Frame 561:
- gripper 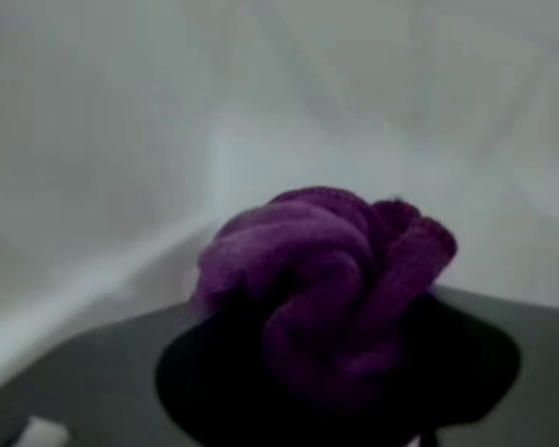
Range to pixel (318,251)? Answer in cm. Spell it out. ten centimetres
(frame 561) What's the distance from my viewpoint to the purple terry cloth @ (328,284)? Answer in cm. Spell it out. nine centimetres
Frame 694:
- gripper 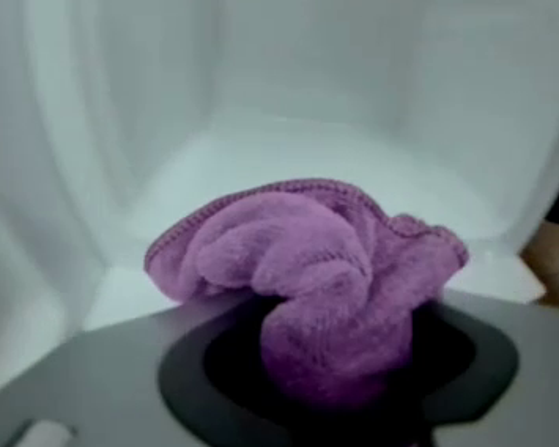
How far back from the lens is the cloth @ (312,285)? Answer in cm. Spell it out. eight centimetres
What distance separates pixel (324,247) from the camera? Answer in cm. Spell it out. eight centimetres
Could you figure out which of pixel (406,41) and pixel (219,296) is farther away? pixel (406,41)
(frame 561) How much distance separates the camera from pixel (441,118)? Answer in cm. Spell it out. ten centimetres
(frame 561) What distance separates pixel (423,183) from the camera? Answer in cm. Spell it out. eleven centimetres
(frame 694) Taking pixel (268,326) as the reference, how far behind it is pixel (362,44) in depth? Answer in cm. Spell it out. ten centimetres
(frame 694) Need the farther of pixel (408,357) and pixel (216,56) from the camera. pixel (216,56)
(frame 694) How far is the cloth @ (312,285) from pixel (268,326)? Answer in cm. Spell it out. two centimetres
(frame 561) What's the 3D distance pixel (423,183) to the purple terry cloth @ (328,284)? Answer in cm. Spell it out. eight centimetres
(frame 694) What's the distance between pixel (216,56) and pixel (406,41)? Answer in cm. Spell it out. twenty centimetres
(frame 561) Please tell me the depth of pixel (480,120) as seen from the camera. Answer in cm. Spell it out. ten centimetres
